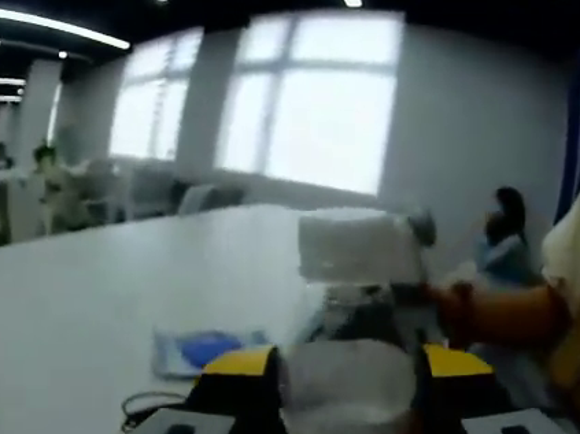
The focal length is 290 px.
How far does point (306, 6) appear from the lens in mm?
2411

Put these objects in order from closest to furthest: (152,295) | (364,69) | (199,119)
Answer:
(152,295) < (364,69) < (199,119)

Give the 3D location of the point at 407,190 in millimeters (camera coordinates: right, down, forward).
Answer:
(945, -217, 2212)

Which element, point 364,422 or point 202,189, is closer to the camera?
point 364,422

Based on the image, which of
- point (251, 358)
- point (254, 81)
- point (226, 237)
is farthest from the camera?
point (254, 81)

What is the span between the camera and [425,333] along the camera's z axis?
0.16m

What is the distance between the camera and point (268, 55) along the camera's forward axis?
2.64 metres

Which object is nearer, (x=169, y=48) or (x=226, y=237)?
(x=226, y=237)

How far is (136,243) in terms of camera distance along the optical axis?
0.94 m

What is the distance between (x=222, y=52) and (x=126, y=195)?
182.8 cm

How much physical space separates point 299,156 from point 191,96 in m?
1.62

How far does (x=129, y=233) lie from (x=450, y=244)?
2.21 m

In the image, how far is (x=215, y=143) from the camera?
2.98m

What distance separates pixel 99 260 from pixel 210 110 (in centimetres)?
261.4

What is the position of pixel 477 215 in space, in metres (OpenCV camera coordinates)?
(1.481, -0.020, 1.970)

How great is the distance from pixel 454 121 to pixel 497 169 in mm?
525

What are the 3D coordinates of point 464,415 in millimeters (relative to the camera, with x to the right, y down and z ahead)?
(42, 52, 52)

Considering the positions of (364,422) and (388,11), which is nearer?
(364,422)

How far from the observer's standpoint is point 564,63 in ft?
4.65

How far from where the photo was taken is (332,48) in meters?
2.36

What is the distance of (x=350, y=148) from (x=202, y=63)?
6.860ft

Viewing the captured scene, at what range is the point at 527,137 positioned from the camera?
1.71 metres

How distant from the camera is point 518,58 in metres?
1.63
